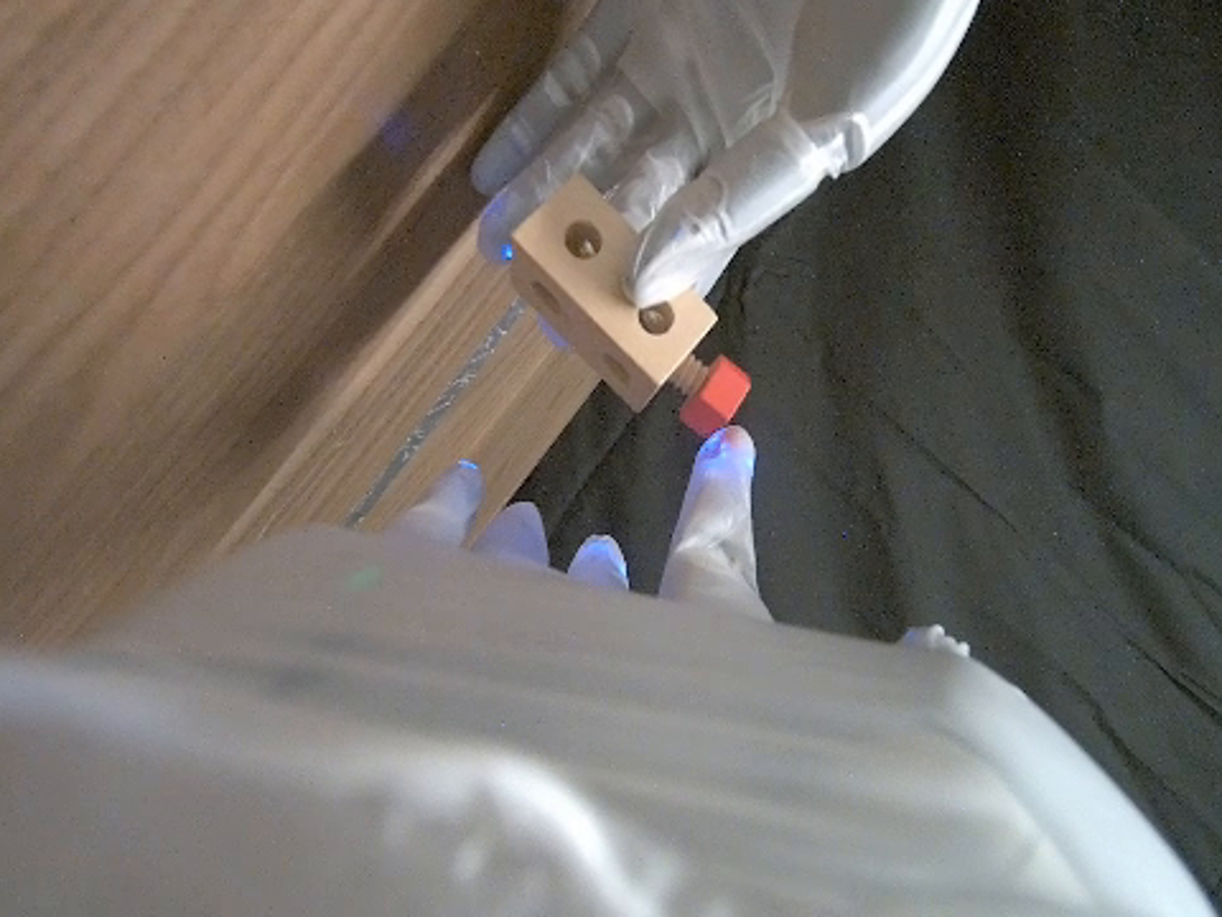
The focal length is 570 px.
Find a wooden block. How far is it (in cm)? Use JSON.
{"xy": [632, 342], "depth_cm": 16.8}
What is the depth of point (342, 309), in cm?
23.2
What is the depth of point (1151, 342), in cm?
64.3
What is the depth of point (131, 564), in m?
0.22
